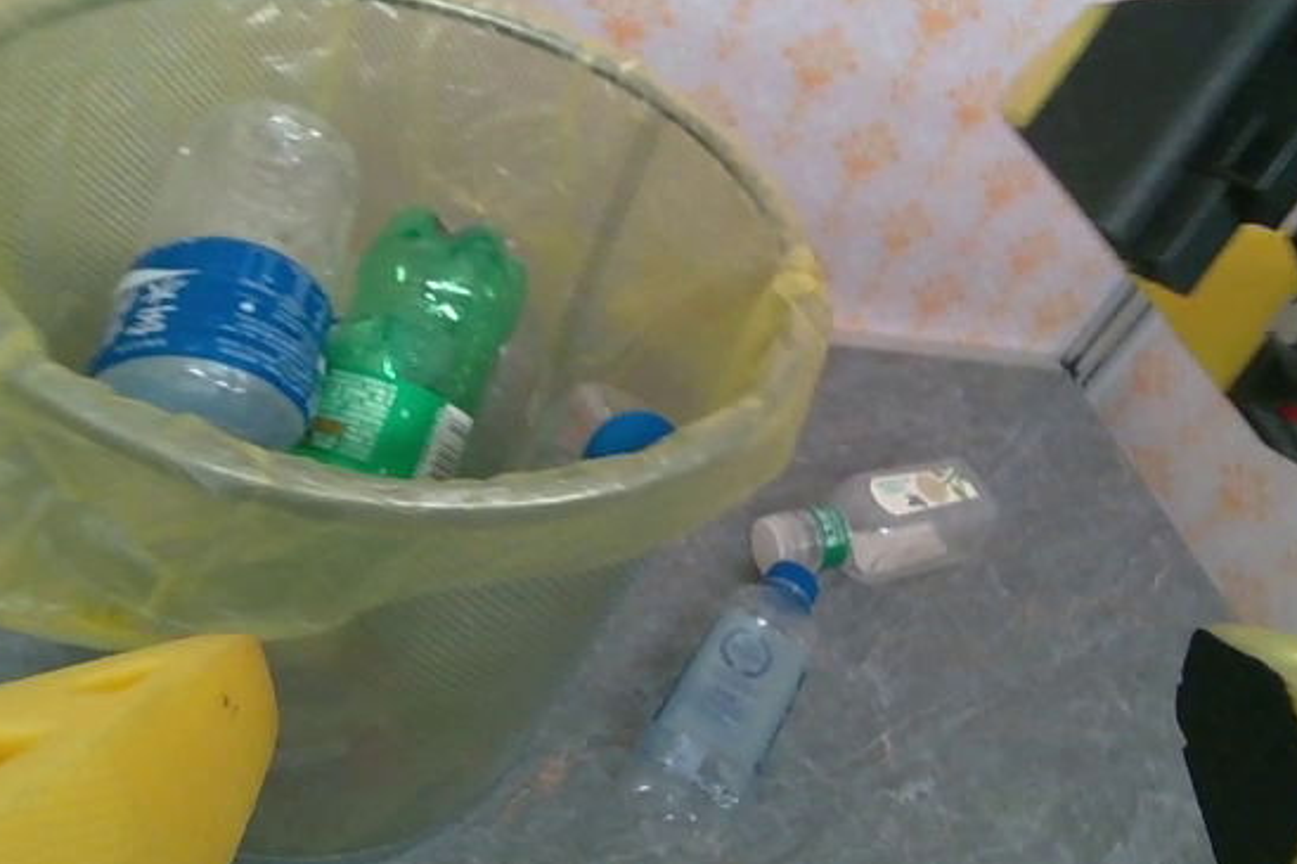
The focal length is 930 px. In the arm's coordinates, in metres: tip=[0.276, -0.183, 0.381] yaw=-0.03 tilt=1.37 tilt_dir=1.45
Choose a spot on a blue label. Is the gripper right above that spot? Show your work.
Blue label: at (223, 313)
Where the gripper would land: below the picture
Gap right in the picture: about -0.104 m
Gap up in the picture: about 0.163 m
Picture right, in the arm's axes = (cos(yaw), sin(yaw)) = (cos(-0.03), sin(-0.03)) = (1.000, -0.030)
Picture up, in the arm's axes = (-sin(yaw), cos(yaw)) = (0.030, 1.000)
Move = gap right * picture right + gap up * picture up = -0.104 * (1.000, -0.030) + 0.163 * (0.030, 1.000) = (-0.099, 0.166) m
New position = tip + move = (0.276, -0.183) + (-0.099, 0.166) = (0.177, -0.017) m
Distance to move = sqrt((-0.099)^2 + 0.166^2) = 0.193 m
Lined up (within 0.02 m)? 0.193 >= 0.02, so no
